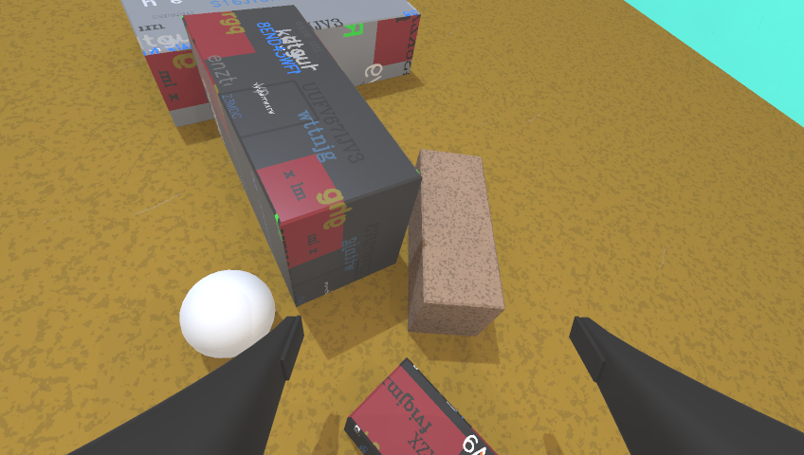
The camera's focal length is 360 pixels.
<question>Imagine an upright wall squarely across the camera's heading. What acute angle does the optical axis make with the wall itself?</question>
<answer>35 deg</answer>
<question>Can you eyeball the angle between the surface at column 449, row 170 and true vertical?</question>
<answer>90 deg</answer>
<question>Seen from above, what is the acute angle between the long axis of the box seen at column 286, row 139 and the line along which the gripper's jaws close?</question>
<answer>59 deg</answer>
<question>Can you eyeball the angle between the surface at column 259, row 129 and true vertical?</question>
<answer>90 deg</answer>
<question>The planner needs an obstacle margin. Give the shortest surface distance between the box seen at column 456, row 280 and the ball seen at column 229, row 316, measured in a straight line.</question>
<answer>57 millimetres</answer>
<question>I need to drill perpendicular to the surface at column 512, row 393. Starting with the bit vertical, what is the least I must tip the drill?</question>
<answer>0 deg</answer>
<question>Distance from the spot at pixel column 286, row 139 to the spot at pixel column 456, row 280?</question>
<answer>83 millimetres</answer>
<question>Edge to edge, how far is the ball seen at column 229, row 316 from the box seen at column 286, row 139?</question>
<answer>8 millimetres</answer>
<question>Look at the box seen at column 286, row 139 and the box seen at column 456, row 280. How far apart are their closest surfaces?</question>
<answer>6 millimetres</answer>
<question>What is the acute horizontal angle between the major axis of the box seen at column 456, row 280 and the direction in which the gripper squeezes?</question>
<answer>90 deg</answer>
